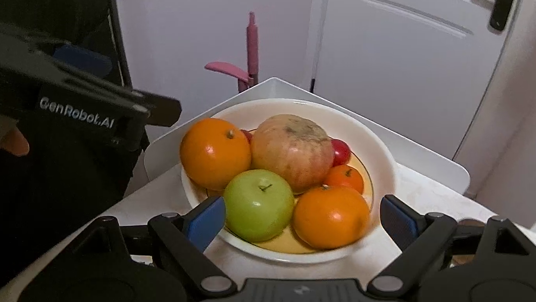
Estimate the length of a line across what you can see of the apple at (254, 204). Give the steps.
Physical size: about 5.2 cm
Edge pixels: (225, 188), (289, 223)
Apparent size = sqrt((289 - 225)^2 + (223 - 188)^2) = 73 px
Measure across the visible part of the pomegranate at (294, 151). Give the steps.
Physical size: about 6.6 cm
Edge pixels: (256, 129), (328, 171)
Apparent size = sqrt((328 - 256)^2 + (171 - 129)^2) = 83 px
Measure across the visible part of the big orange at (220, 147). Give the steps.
Physical size: about 5.7 cm
Edge pixels: (186, 175), (241, 130)
Apparent size = sqrt((241 - 186)^2 + (175 - 130)^2) = 71 px
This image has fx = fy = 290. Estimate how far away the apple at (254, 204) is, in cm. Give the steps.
Distance from the camera = focal length * physical size / apparent size = 290 * 5.2 / 73 = 20.7 cm
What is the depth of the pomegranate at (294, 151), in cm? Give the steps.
Distance from the camera = focal length * physical size / apparent size = 290 * 6.6 / 83 = 23.1 cm
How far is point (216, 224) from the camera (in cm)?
11.6
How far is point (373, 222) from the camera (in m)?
0.213
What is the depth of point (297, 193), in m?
0.229
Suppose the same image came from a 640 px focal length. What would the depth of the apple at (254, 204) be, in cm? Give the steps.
Distance from the camera = focal length * physical size / apparent size = 640 * 5.2 / 73 = 45.6 cm
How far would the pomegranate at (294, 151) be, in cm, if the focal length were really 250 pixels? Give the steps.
Distance from the camera = focal length * physical size / apparent size = 250 * 6.6 / 83 = 19.9 cm
